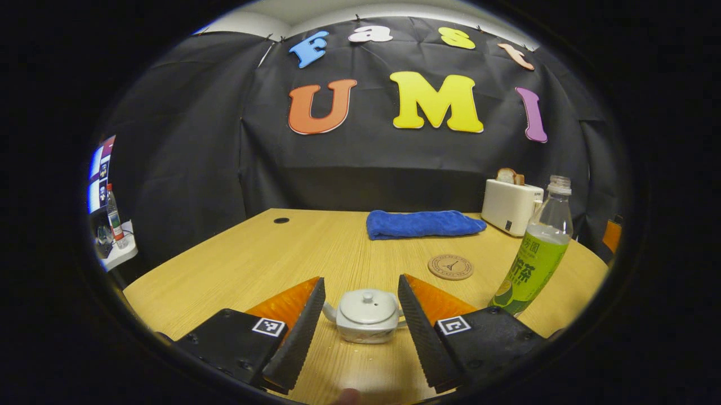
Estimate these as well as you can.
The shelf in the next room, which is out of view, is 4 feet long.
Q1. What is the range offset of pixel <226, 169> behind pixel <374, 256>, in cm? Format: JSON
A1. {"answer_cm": 28.8}

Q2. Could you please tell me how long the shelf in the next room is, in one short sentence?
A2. The shelf in the next room is 4 feet long.

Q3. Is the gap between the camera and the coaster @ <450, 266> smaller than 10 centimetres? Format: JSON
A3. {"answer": false}

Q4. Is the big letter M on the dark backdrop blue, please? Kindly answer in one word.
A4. No

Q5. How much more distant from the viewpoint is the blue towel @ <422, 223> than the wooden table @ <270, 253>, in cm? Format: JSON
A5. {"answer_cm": 11.7}

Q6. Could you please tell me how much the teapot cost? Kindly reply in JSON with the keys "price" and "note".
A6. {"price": null, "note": "The photo can't show what the teapot cost."}

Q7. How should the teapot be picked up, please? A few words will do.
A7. Gently, keeping it level and the lid on.

